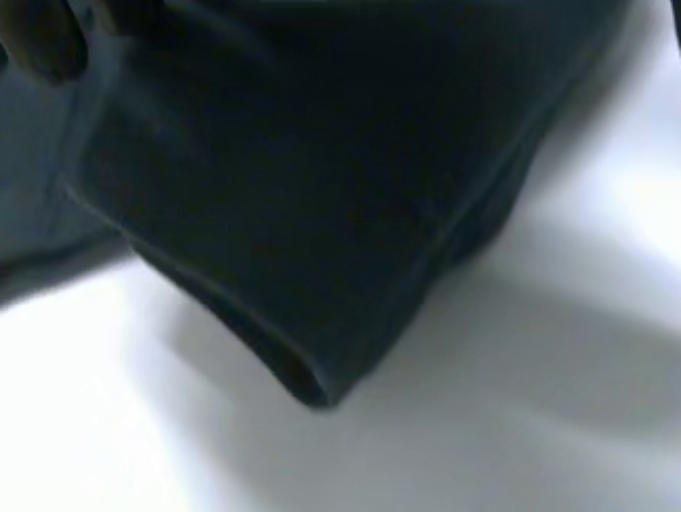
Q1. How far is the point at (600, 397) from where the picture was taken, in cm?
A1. Roughly 16.6 cm.

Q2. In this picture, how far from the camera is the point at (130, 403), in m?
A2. Roughly 0.211 m.

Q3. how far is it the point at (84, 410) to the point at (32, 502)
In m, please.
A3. Roughly 0.025 m.

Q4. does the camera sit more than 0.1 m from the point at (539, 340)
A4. Yes.

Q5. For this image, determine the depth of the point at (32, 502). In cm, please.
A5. Roughly 20.0 cm.

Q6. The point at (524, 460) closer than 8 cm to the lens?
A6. No.

